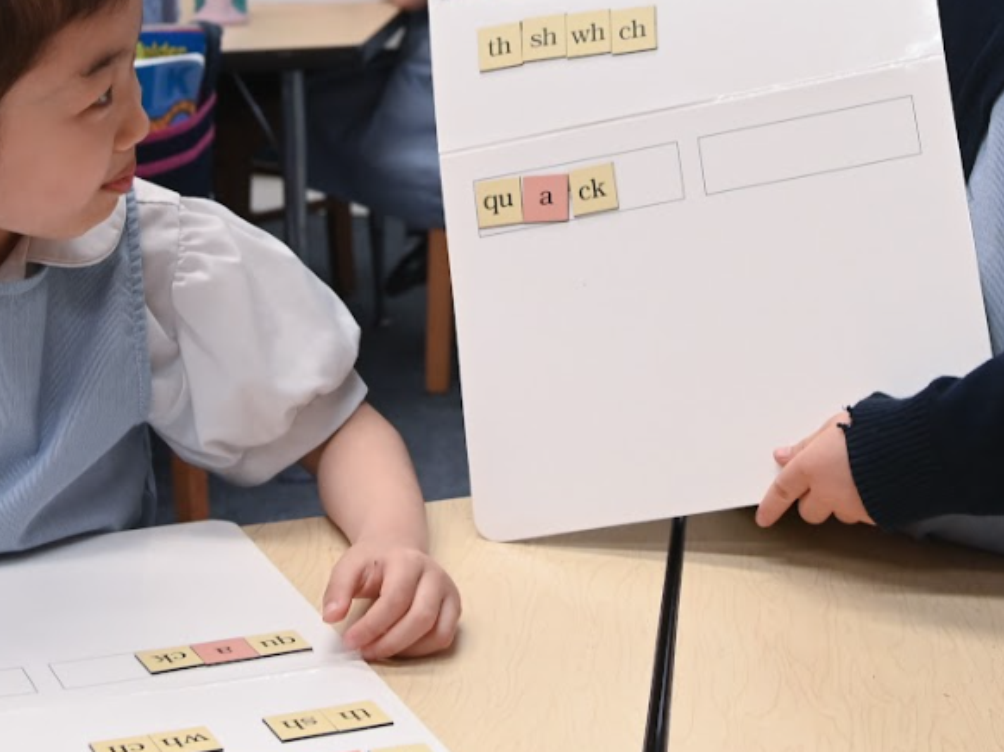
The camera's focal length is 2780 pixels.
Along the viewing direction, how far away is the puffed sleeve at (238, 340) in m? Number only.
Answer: 1.6
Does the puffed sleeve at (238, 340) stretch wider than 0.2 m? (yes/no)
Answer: no
